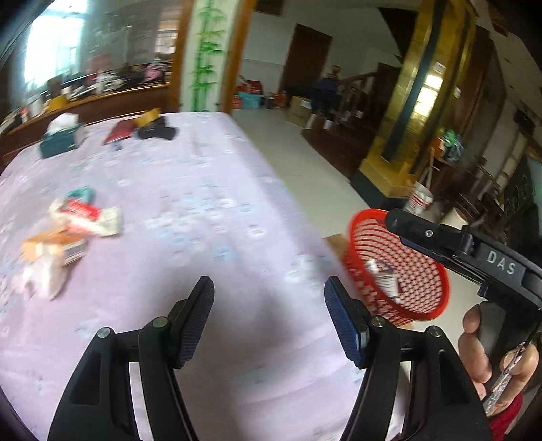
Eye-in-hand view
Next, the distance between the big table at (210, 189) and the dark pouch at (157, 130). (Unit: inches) 10.9 in
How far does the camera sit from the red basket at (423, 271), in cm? It's about 29.9 cm away.
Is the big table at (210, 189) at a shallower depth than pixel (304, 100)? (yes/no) yes
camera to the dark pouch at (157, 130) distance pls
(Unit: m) Around 0.425 m.
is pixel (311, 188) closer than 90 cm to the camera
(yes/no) no
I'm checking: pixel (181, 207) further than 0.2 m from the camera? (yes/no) yes
